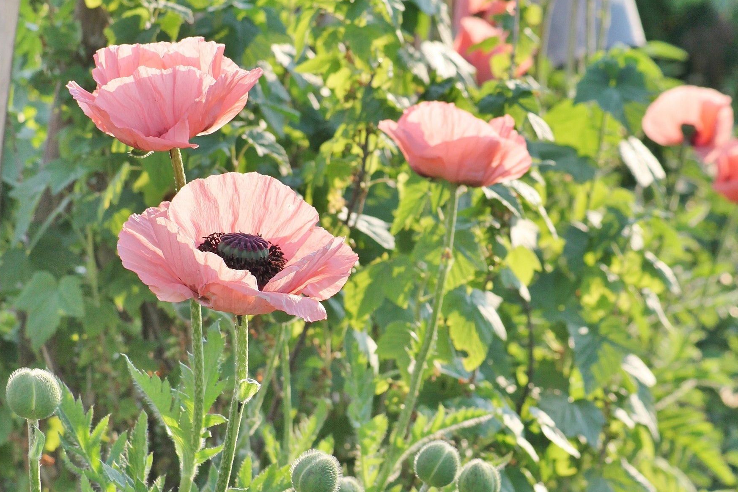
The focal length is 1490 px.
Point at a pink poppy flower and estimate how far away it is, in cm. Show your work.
Position in the image: (237, 248)
Edge pixels: (122, 232), (354, 263)
Size in pixels = sqrt((354 - 122)^2 + (263 - 232)^2) = 234 px
Real size: about 11.5 cm
Distance from the camera = focal length * real size / size in pixels = 1490 * 11.5 / 234 = 73.2 cm
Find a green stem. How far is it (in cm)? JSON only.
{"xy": [422, 355], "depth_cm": 95.5}
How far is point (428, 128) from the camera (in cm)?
93.8
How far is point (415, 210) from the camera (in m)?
1.080
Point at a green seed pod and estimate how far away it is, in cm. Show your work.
Position in the image: (33, 393)
Edge pixels: (8, 381), (57, 406)
Size in pixels = sqrt((57 - 8)^2 + (406 - 381)^2) = 55 px
Real size: about 2.8 cm
Distance from the camera = focal length * real size / size in pixels = 1490 * 2.8 / 55 = 75.9 cm
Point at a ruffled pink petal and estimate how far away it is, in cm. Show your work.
Position in the image: (244, 209)
Edge pixels: (172, 201), (316, 219)
Size in pixels = sqrt((316 - 172)^2 + (219 - 201)^2) = 145 px
Real size: about 7.6 cm
Distance from the camera = focal length * real size / size in pixels = 1490 * 7.6 / 145 = 78.1 cm
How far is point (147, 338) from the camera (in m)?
1.268
